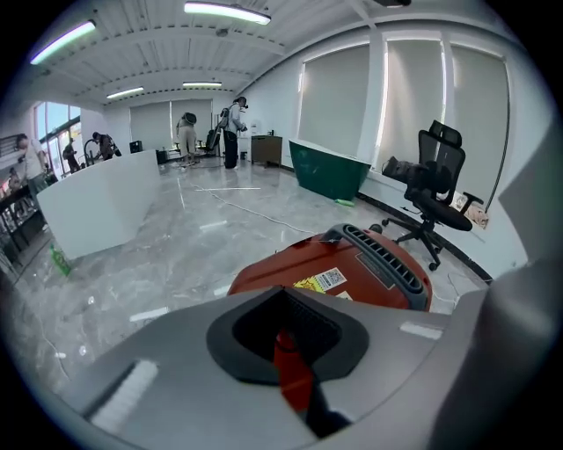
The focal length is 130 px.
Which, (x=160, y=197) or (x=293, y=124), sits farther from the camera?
(x=293, y=124)

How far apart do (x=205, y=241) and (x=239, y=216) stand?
35.7 cm

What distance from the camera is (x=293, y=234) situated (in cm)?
90.3

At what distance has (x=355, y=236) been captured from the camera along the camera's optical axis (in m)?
0.129

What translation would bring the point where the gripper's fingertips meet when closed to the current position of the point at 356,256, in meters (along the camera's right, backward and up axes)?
(0.088, -0.043, 0.010)

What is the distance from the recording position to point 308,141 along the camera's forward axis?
8.161ft

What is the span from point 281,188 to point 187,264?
141.9cm

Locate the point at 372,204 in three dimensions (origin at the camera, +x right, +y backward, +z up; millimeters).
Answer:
(1292, -1655, 253)

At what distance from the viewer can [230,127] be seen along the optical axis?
2212mm

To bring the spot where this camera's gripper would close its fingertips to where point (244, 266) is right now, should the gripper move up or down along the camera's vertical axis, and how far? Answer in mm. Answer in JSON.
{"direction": "down", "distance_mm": 170}

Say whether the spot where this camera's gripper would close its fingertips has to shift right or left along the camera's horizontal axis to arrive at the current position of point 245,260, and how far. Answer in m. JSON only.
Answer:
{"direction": "left", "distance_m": 0.193}

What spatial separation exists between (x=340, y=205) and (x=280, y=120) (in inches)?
109.57

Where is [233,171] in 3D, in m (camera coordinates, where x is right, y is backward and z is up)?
(-0.947, -2.465, 1.005)

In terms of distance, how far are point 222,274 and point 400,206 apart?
200.4 cm

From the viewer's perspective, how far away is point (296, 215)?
1.137 meters

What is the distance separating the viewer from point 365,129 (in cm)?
145.1

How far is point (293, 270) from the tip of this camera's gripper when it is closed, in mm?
30

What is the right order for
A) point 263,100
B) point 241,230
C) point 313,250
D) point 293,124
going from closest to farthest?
point 313,250, point 241,230, point 293,124, point 263,100

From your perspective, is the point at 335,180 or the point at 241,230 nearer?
the point at 241,230

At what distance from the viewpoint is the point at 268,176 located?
2326 mm

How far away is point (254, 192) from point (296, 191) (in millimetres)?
563

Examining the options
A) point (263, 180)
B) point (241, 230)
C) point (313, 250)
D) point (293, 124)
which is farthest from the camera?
point (293, 124)

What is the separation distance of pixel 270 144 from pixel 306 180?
1761mm

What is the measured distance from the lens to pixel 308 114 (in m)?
2.248

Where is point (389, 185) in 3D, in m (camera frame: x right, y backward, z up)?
(1.379, -1.387, 0.476)

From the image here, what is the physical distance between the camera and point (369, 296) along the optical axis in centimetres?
11.2

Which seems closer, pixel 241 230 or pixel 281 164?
pixel 241 230
